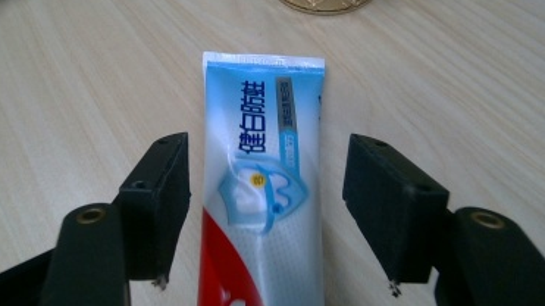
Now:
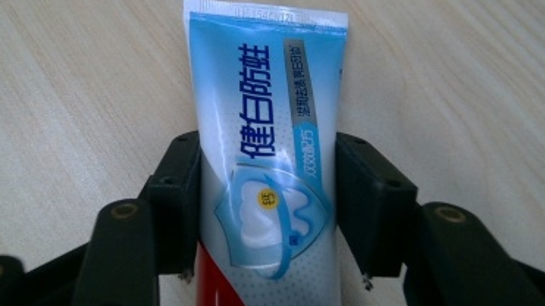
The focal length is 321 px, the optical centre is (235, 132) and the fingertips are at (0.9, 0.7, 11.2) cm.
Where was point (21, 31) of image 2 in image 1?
[85, 81]
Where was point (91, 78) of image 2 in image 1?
[131, 110]
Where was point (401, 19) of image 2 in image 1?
[366, 59]
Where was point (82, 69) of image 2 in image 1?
[125, 104]
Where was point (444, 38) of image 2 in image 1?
[401, 71]
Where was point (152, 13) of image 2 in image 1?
[177, 65]
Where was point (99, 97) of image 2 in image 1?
[136, 123]
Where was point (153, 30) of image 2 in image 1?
[178, 76]
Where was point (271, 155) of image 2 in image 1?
[262, 151]
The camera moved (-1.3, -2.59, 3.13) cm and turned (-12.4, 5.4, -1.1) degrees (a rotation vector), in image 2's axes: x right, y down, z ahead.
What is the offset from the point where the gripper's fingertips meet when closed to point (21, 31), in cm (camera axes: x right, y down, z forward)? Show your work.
Same point in image 1: (85, 81)
Lens distortion: small
Without the rotation = (85, 81) rotated by (12.4, -5.4, 1.1) degrees = (37, -3)
Disparity in y = -3 - 31 = -34 px
Pixels from centre = -3 - 132 = -135 px
Depth = (focal length · move down - pixels from centre · move ahead) / disparity = (321 · (-2.59) - (-135) · 3.13) / (-34) = (-831.39 - (-422.55)) / (-34) = -408.84 / (-34) = 12.0 cm
Right of the camera = (x - centre x) · depth / focal length = (21 - 235) · 12.0 / 321 = -8.0 cm
Down from the camera = (y - centre y) · depth / focal length = (31 - 132) · 12.0 / 321 = -3.8 cm
From the fingertips = (right, down, depth) - fingertips = (-8.0, -3.8, 12.0) - (0.9, 0.7, 11.2) = (-8.9, -4.5, 0.8) cm
Between the fingers? no
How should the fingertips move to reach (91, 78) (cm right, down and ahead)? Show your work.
Same point in image 1: (131, 110)
Lens distortion: small
Without the rotation = (131, 110) rotated by (12.4, -5.4, 1.1) degrees = (92, 33)
Disparity in y = 33 - 78 = -45 px
Pixels from centre = 33 - 132 = -99 px
Depth = (focal length · move down - pixels from centre · move ahead) / disparity = (321 · (-2.59) - (-99) · 3.13) / (-45) = (-831.39 - (-309.87)) / (-45) = -521.52 / (-45) = 11.6 cm
Right of the camera = (x - centre x) · depth / focal length = (91 - 235) · 11.6 / 321 = -5.2 cm
Down from the camera = (y - centre y) · depth / focal length = (78 - 132) · 11.6 / 321 = -2.0 cm
From the fingertips = (right, down, depth) - fingertips = (-5.2, -2.0, 11.6) - (0.9, 0.7, 11.2) = (-6.1, -2.7, 0.4) cm
Between the fingers? no
